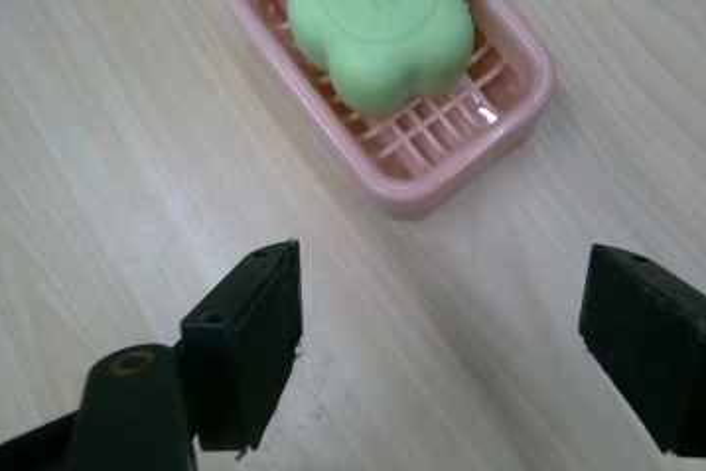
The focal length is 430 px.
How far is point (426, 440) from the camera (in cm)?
17.5
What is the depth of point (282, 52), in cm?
16.0
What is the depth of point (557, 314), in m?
0.179
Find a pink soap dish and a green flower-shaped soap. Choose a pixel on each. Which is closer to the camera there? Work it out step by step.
Pink soap dish: at (413, 152), depth: about 16.9 cm
Green flower-shaped soap: at (389, 46), depth: about 13.7 cm
Depths: 13.7 < 16.9
Answer: green flower-shaped soap
